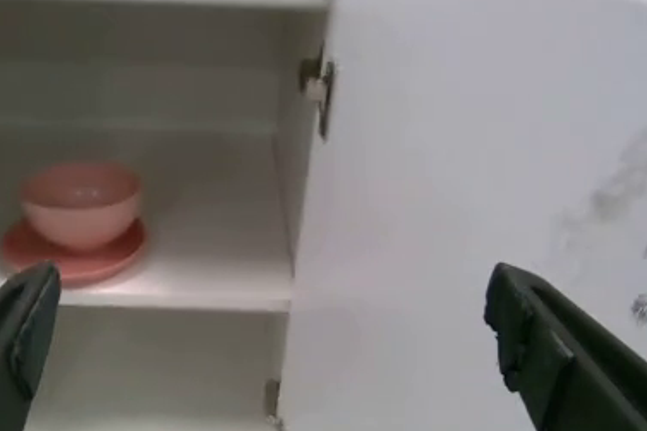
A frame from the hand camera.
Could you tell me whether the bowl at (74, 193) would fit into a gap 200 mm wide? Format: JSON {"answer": true}
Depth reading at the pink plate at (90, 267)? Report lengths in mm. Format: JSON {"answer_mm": 624}
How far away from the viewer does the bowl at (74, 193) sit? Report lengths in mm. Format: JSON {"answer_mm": 704}
